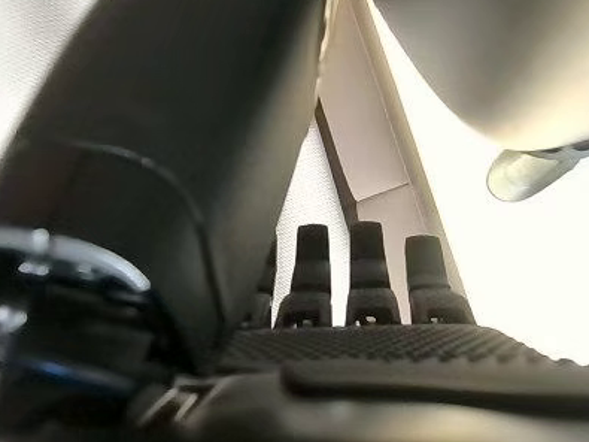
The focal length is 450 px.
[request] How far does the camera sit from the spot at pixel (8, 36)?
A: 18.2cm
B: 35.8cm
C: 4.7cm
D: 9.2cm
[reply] B
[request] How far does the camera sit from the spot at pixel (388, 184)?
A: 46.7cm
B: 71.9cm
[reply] A
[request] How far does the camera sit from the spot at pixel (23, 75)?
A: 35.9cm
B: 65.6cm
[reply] A
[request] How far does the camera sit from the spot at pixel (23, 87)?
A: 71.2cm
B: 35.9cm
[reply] B
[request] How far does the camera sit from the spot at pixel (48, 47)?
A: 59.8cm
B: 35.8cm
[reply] B
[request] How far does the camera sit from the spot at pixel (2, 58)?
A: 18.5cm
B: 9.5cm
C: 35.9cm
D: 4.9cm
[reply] C
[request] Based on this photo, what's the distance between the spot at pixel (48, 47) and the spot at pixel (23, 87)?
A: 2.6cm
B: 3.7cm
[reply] B
